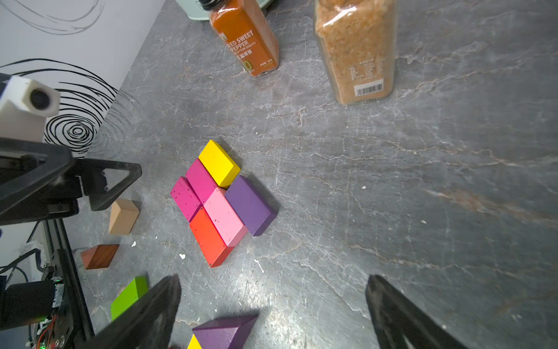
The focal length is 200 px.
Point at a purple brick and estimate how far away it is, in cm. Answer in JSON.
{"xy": [254, 211], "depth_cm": 19.9}
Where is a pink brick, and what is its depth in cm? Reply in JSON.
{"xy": [229, 226], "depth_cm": 20.9}
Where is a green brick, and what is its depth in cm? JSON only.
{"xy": [136, 288], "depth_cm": 25.6}
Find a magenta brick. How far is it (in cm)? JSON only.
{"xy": [202, 182], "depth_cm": 24.8}
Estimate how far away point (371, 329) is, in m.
0.14
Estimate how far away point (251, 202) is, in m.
0.20
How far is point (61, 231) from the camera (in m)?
0.45
